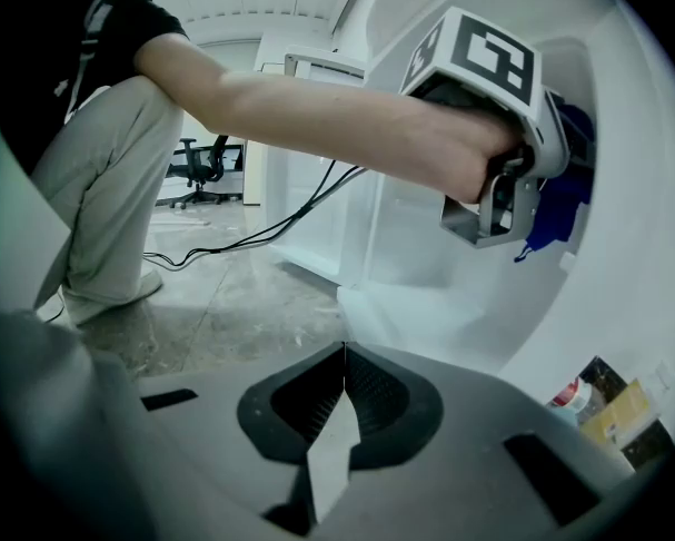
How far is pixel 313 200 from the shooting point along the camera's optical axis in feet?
1.13

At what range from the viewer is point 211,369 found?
0.19 metres

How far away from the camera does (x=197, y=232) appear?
0.70 m

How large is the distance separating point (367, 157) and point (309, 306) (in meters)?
0.30

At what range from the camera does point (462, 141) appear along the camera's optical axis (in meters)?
0.08

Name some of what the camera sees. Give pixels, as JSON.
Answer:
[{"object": "cloth", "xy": [558, 209]}]

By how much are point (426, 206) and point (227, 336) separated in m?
0.39

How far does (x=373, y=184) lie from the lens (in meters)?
0.23

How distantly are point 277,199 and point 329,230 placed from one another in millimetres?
175

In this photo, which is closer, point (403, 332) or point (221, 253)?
point (403, 332)

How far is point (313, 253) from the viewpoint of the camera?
0.39 metres

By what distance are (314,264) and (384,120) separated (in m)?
0.31

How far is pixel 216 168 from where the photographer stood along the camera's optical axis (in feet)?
5.32

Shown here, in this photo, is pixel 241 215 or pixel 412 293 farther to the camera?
pixel 241 215

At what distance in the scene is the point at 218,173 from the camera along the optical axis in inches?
66.59

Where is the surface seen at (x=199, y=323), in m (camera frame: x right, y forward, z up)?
(-0.249, 0.249, -0.098)

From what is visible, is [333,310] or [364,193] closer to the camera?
[364,193]

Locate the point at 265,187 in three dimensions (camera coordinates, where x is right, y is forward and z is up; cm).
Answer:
(-18.3, 37.6, 20.7)
